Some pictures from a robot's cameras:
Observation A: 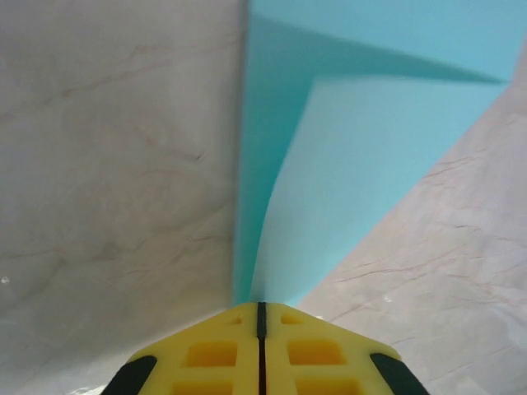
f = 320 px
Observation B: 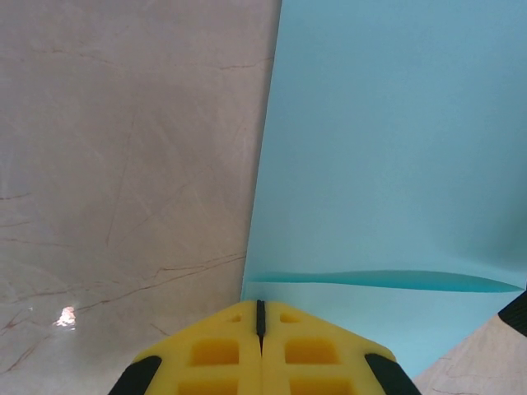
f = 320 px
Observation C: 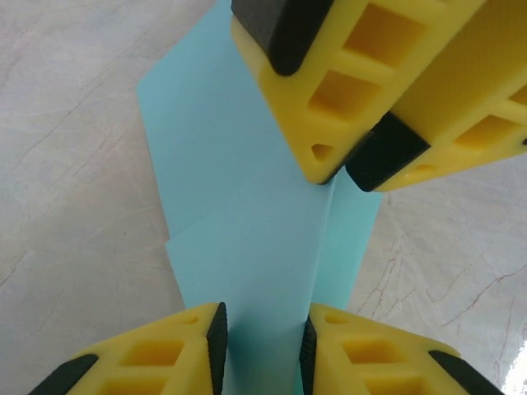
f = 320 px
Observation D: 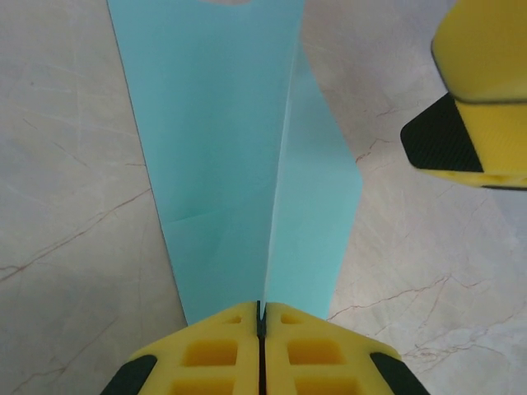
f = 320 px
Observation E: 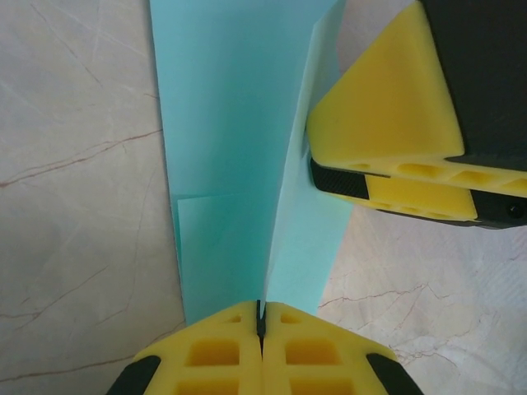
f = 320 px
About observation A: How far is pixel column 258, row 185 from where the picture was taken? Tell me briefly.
Roughly 9.1 cm.

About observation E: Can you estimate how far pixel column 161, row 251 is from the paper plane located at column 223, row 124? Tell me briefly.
Roughly 4.7 cm in a straight line.

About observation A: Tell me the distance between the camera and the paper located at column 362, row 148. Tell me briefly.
I'd estimate 10.2 cm.

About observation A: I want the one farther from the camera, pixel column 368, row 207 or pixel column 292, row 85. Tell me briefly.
Pixel column 368, row 207 is deeper.

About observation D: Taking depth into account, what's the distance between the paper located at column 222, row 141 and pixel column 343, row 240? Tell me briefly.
approx 7.0 cm

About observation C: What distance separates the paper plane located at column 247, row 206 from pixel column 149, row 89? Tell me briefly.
They're about 9.8 cm apart.

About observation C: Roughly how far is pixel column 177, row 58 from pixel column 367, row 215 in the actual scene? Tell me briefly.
I'd say 13.0 cm.

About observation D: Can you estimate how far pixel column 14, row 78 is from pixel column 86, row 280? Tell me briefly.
That's roughly 6.7 cm.

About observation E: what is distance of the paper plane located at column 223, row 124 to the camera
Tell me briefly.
Roughly 10.9 cm from the viewpoint.

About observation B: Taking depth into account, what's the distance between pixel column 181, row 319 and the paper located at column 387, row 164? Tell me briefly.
About 7.8 cm.

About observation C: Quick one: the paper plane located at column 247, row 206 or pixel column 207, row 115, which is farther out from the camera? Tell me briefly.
I think pixel column 207, row 115.

